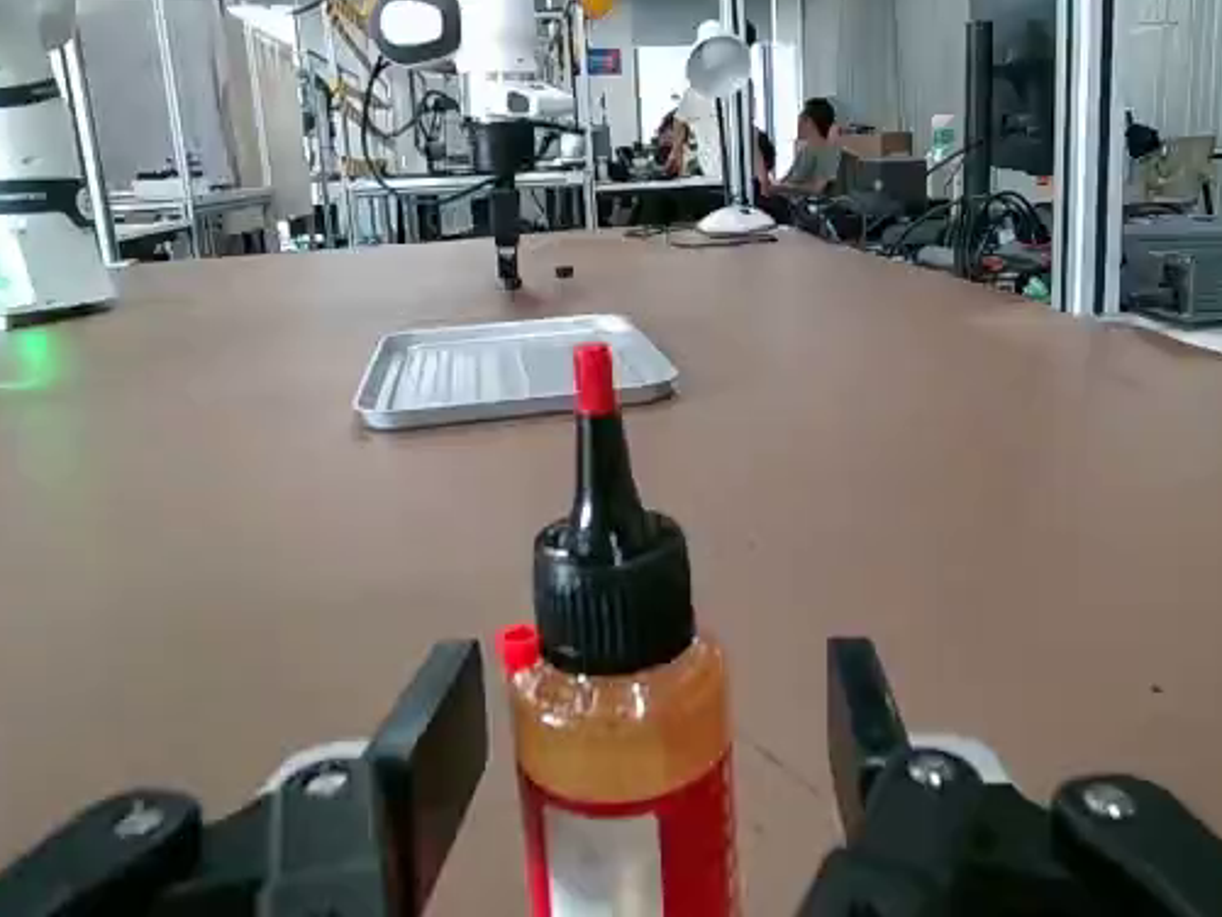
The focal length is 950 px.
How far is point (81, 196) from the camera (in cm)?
105.7
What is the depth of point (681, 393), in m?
0.605
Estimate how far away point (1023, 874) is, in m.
0.094
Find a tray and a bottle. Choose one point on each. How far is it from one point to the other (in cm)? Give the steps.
Tray: pixel (479, 369), depth ≈ 68.6 cm
Bottle: pixel (620, 710), depth ≈ 12.7 cm
Offset in the image plane ≈ 15.9 cm
Depth offset = 68.6 - 12.7 = 55.9 cm
Total distance = √(offset in the image plane² + depth offset²) = √(15.9² + 55.9²) = 58.1 cm
